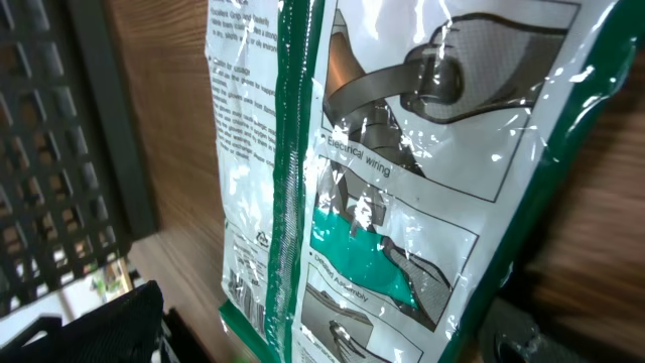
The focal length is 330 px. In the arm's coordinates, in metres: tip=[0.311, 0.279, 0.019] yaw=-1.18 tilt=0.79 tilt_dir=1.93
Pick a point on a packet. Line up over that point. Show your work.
Packet: at (406, 109)
Where the gripper would land: (361, 270)
Offset right in the image ≈ 0.009 m
Offset up in the image ≈ 0.054 m
Image right, in the arm's axes = (cos(yaw), sin(yaw)) = (cos(-1.18), sin(-1.18)) = (0.381, -0.925)
Image up, in the arm's axes = (-sin(yaw), cos(yaw)) = (0.925, 0.381)
Move = offset right * image right + offset up * image up = 0.009 * (0.381, -0.925) + 0.054 * (0.925, 0.381) = (0.053, 0.012) m
New position = tip + move = (0.311, 0.279) + (0.053, 0.012) = (0.364, 0.291) m
Distance to move = sqrt(0.053^2 + 0.012^2) = 0.054 m
Lined up before moving (within 0.02 m)? 0.054 >= 0.02, so no
